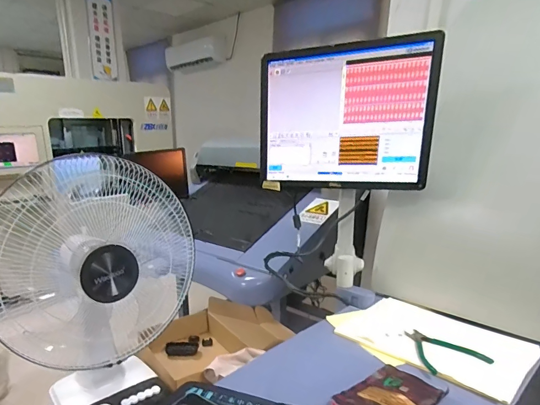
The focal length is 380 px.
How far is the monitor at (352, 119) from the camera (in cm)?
85.5
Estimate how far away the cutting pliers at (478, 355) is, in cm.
72.6
